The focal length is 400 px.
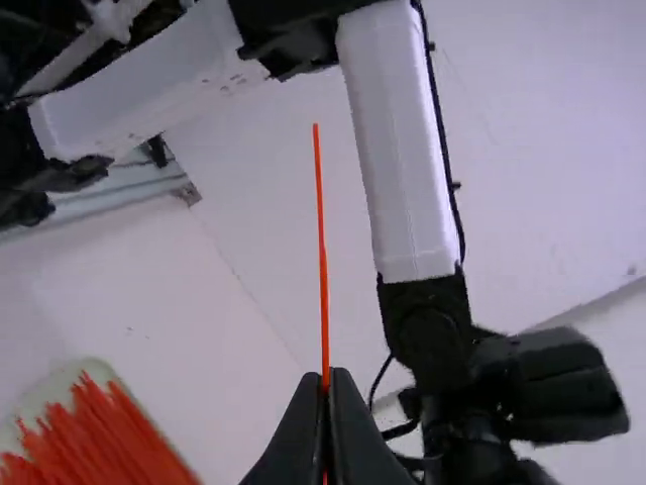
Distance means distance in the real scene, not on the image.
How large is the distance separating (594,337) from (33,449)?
966mm

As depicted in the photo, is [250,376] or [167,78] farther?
[250,376]

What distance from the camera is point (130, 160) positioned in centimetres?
69.3

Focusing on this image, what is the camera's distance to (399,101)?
253 mm

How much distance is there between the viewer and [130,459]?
443 mm

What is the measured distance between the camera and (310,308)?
893 millimetres

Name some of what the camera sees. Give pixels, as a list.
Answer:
- thin red strap (322, 253)

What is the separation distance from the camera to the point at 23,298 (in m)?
0.438

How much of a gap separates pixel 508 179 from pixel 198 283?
62.9cm

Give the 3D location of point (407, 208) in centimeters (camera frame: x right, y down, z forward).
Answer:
(5.4, -2.5, 26.0)

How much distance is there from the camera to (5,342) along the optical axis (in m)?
0.400

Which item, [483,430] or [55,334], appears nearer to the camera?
[483,430]

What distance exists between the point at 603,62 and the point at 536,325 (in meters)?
0.519

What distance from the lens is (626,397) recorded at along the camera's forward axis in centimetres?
85.7

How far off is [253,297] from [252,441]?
1.064ft

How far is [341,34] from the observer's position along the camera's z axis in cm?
25.9

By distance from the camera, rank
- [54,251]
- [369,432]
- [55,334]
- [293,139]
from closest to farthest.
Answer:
[369,432] → [55,334] → [54,251] → [293,139]

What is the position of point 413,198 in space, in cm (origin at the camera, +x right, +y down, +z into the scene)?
(5.8, -3.2, 25.9)
